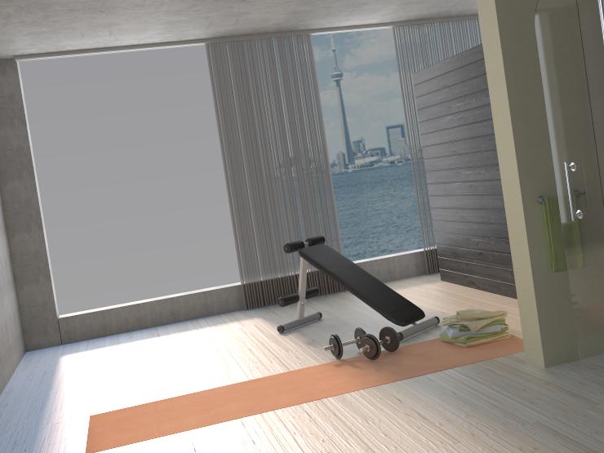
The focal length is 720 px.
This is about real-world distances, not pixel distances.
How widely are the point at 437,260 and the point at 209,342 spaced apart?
118 inches

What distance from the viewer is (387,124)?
36.5 m

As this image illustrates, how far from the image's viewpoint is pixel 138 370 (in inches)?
219

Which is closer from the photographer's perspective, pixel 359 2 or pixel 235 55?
pixel 359 2

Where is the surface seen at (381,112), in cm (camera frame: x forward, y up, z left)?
(3647, 581, -405)

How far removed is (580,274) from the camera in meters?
3.68

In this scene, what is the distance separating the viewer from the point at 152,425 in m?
4.19

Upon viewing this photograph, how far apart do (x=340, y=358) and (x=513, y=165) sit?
1.83 meters

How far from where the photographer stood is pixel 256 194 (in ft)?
24.3

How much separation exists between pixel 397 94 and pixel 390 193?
16.6ft

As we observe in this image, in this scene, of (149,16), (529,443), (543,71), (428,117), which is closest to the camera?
(529,443)

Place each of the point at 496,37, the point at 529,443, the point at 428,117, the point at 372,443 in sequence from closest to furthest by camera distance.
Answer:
the point at 529,443 < the point at 372,443 < the point at 496,37 < the point at 428,117

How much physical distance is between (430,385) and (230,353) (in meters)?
2.01

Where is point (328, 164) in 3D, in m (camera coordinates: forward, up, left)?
(7.58, 0.65, -0.28)

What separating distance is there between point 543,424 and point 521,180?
4.51 ft

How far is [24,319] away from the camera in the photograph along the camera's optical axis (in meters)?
6.98

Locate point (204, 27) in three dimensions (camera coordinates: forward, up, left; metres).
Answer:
(6.66, 1.84, 0.90)

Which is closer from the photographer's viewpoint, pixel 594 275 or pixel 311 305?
pixel 594 275

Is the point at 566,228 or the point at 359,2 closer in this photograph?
the point at 566,228

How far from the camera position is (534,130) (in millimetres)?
4053

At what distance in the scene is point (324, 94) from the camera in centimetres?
3717

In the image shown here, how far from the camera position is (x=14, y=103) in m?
6.88

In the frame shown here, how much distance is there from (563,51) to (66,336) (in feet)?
17.7
